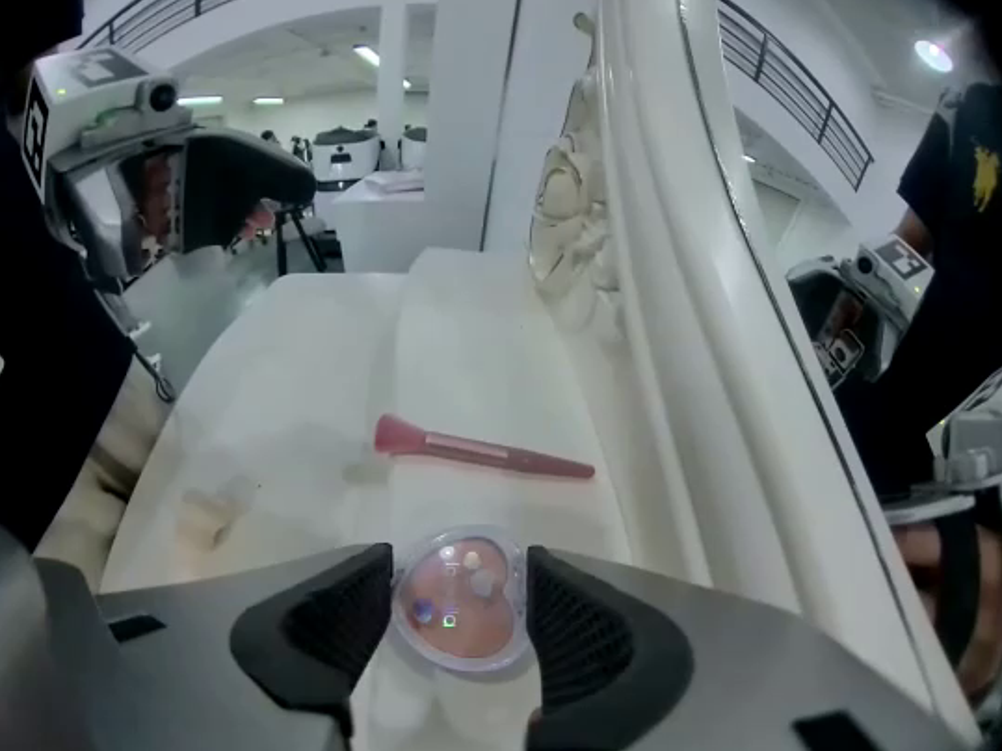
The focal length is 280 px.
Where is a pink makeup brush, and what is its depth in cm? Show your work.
Location: (484, 454)
Opposite edges: (377, 431), (566, 479)
Size in pixels = sqrt((566 - 377)^2 + (479 - 431)^2) = 195 px
Actual size: about 10.2 cm
Depth = focal length * actual size / size in pixels = 280 * 10.2 / 195 = 14.6 cm
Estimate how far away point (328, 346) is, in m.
0.333
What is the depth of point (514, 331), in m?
0.226
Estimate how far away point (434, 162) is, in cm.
85.5
